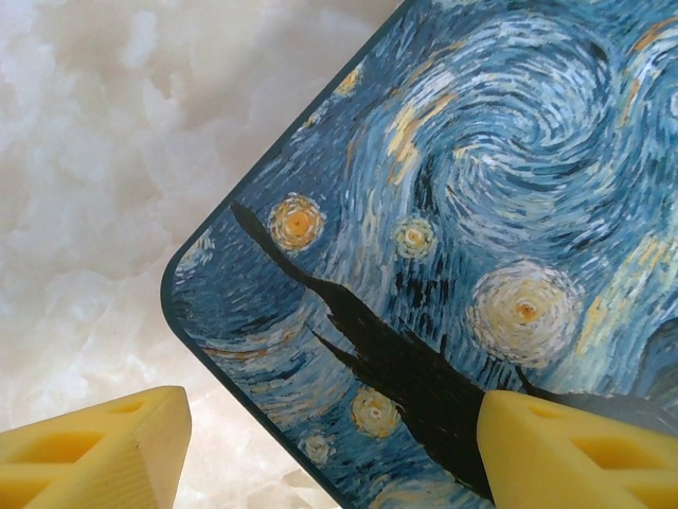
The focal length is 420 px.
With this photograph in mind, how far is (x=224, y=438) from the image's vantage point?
177 mm

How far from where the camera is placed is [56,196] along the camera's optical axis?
0.188m

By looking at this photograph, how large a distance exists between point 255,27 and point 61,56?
0.092m

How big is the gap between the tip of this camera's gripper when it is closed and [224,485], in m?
0.114

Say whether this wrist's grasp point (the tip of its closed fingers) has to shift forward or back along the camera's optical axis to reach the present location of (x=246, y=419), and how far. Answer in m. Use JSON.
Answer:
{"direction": "forward", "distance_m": 0.082}

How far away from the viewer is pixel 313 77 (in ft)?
0.568

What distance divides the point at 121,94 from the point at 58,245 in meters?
0.074

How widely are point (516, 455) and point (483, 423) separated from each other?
15 mm

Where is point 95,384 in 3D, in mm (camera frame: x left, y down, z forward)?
(106, 57, 185)

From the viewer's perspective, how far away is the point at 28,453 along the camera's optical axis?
6.5 centimetres

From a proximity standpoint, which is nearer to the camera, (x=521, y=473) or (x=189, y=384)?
(x=521, y=473)

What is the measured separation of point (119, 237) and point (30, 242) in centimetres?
4.5

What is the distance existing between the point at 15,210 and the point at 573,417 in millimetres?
229

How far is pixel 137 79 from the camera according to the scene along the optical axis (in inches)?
7.22

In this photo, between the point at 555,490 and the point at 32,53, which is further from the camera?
the point at 32,53

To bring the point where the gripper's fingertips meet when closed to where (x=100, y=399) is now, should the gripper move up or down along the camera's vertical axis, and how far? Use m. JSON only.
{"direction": "down", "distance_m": 0.029}

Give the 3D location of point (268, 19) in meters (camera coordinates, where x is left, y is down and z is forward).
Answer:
(0.027, -0.101, 0.176)

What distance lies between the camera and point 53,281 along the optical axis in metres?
0.188

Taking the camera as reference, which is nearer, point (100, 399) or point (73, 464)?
point (73, 464)

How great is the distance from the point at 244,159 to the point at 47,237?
99 millimetres

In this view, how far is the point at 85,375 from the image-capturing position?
0.186 meters

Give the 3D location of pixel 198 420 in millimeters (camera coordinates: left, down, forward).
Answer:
(57, 70, 179)

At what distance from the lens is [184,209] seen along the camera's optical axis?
18.0 cm

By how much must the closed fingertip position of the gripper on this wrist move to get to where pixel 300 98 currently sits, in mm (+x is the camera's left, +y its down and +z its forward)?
(14, -101, 80)

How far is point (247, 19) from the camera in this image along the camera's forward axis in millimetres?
177

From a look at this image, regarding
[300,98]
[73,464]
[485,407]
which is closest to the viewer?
[73,464]

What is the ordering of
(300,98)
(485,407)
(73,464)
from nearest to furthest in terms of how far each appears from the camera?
1. (73,464)
2. (485,407)
3. (300,98)
